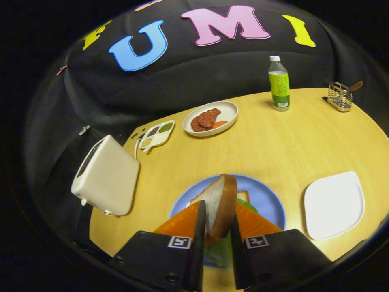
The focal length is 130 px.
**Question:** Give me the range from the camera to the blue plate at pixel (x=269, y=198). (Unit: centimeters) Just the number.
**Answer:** 18.3

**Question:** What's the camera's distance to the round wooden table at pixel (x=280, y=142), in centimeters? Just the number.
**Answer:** 27.9

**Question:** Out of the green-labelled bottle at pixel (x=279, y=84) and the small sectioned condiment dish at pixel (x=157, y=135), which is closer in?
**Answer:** green-labelled bottle

